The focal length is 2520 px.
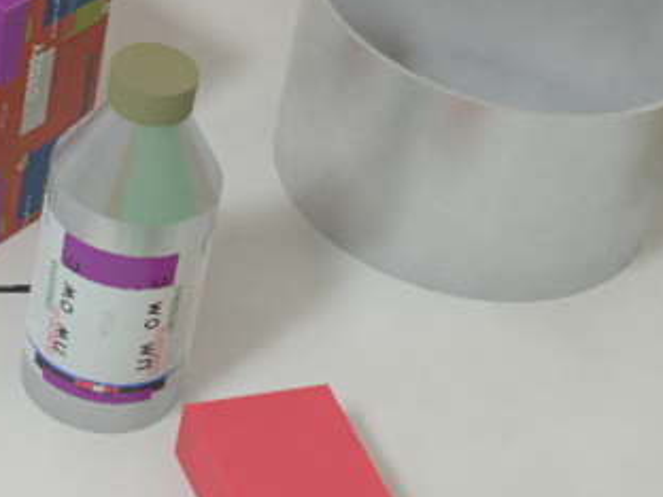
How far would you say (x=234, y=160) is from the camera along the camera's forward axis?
1.054 metres

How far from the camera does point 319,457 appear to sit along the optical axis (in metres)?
0.888

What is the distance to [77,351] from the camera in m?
0.891

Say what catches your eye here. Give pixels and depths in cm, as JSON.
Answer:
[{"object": "bottle", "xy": [122, 249], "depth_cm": 85.9}]

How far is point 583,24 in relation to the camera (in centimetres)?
110.7
